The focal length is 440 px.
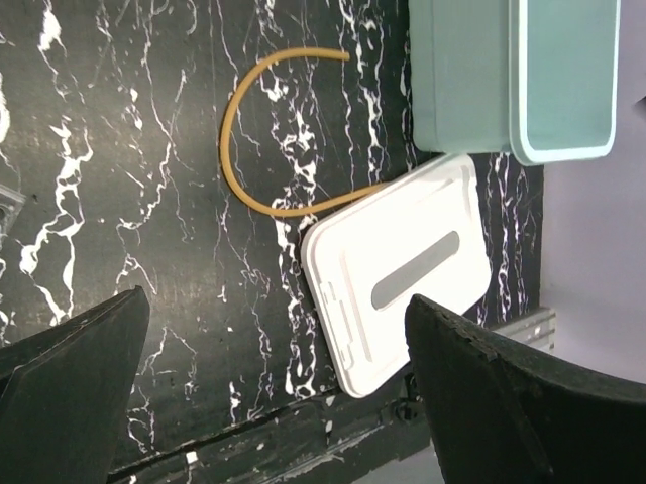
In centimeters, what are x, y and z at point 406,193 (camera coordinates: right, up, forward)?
(9.5, 5.7, 51.9)

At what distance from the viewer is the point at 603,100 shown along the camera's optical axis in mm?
542

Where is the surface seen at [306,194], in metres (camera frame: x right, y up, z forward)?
(-0.018, 0.048, 0.445)

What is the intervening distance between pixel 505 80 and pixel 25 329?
0.458 m

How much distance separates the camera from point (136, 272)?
13.45 inches

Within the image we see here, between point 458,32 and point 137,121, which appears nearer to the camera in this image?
point 137,121

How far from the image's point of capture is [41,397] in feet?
0.255

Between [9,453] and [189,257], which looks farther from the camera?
[189,257]

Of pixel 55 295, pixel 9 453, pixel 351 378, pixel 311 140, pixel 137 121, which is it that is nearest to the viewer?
pixel 9 453

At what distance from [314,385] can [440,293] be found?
0.683ft

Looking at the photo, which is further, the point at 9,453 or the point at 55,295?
the point at 55,295

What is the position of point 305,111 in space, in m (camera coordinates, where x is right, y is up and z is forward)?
(-0.018, 0.130, 0.436)

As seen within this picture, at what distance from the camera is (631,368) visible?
730 millimetres

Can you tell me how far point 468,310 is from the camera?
2.130ft

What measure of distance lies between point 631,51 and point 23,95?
782 millimetres

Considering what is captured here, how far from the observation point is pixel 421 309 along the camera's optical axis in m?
0.134

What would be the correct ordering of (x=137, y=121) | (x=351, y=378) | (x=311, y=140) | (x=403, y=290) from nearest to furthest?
1. (x=137, y=121)
2. (x=311, y=140)
3. (x=351, y=378)
4. (x=403, y=290)

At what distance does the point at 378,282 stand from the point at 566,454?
432 mm

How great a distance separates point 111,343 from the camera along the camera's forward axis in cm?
11.1

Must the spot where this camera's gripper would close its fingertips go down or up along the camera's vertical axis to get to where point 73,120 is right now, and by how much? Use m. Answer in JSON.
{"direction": "up", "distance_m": 0.108}

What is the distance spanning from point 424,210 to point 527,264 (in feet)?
1.009

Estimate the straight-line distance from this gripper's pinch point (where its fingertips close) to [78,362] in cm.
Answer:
6.8

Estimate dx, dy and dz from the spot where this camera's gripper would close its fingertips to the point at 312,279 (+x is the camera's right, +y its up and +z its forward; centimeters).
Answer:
(0.6, -1.9, 29.4)

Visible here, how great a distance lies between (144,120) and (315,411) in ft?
1.133

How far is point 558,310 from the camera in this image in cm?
80.1

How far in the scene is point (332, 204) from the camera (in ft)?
1.518

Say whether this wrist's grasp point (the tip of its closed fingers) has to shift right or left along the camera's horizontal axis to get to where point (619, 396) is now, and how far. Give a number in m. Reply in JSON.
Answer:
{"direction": "right", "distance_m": 0.059}
